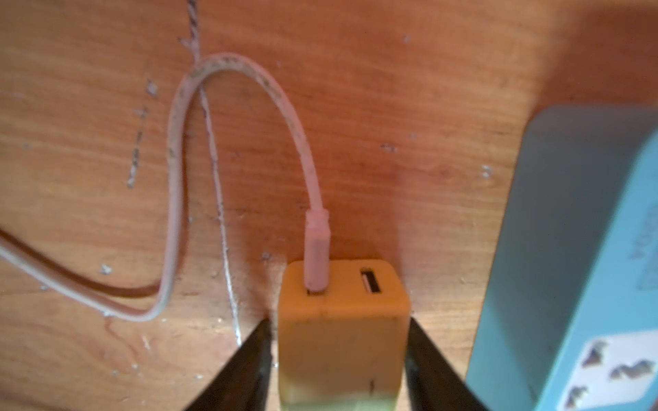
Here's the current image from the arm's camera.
Query: Compute the distance between the fingertips and the yellow-green charger. Give it in meters.
Result: 0.028
